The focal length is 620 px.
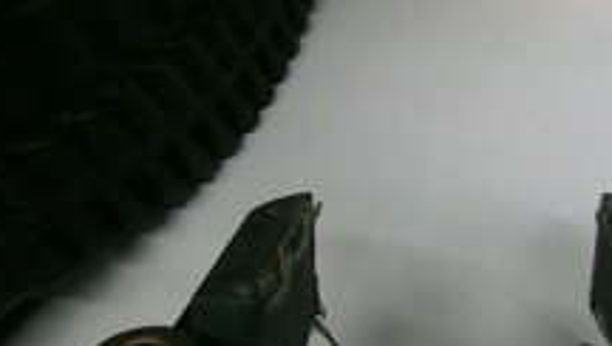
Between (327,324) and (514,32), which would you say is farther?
(514,32)

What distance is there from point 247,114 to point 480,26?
66 mm

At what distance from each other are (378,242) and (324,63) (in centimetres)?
5.9

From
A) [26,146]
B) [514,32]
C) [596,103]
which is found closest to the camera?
[26,146]

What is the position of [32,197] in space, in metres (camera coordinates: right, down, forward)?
(-0.049, 0.005, 0.120)

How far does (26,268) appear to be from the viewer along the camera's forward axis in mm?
124

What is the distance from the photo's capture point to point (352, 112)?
15.6 centimetres

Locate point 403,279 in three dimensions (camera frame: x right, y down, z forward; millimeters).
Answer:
(20, 22, 124)

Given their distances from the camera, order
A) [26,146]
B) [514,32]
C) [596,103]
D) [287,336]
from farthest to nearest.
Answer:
[514,32] → [596,103] → [26,146] → [287,336]

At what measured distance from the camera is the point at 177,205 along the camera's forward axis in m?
0.152

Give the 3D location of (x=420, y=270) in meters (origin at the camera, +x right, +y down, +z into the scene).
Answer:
(0.024, 0.020, 0.124)

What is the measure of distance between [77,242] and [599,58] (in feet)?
0.414

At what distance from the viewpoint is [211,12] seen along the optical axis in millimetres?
140

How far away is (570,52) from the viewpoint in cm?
14.9

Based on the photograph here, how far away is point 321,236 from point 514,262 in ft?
0.137

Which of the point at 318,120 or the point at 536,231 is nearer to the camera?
the point at 536,231

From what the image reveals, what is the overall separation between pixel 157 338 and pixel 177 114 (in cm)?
7.7

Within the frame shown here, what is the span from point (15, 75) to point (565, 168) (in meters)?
0.108

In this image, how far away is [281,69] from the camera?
16.6 centimetres

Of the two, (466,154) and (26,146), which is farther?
(466,154)

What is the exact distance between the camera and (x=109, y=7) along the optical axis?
0.121 metres

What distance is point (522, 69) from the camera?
0.492ft

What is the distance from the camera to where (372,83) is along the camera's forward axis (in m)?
0.160
